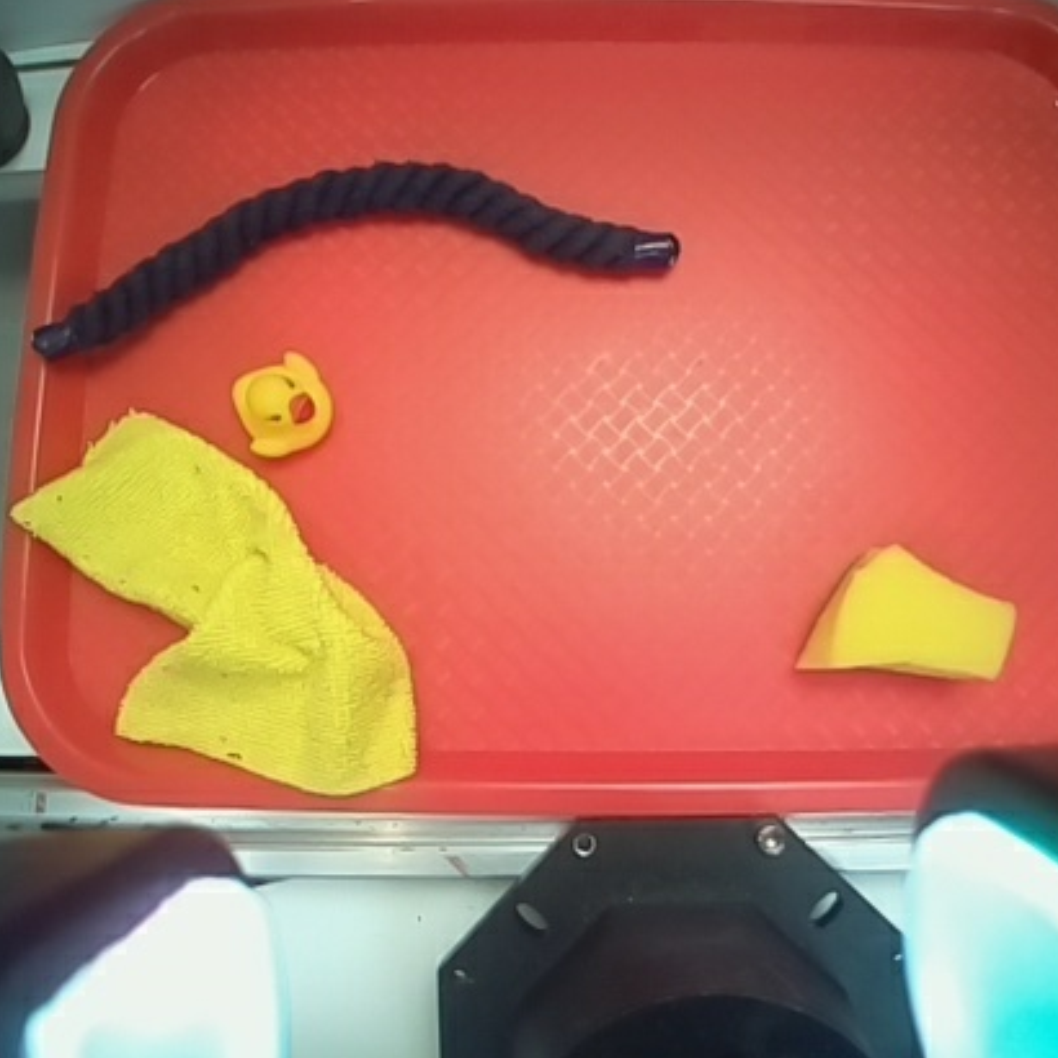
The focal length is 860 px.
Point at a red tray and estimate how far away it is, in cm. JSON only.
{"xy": [850, 58], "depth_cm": 33.3}
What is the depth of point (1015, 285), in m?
0.323
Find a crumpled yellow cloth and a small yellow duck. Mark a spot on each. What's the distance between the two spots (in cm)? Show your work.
Crumpled yellow cloth: pixel (233, 612), depth ≈ 27.1 cm
Small yellow duck: pixel (287, 406), depth ≈ 29.8 cm
Gap in the image plane ≈ 7.1 cm
Depth gap = 29.8 − 27.1 = 2.7 cm
Distance = √(gap in the image plane² + depth gap²) = √(7.1² + 2.7²) = 7.6 cm
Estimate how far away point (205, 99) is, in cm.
32.3
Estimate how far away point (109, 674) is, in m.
0.293
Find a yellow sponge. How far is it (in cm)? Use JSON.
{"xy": [907, 615], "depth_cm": 28.6}
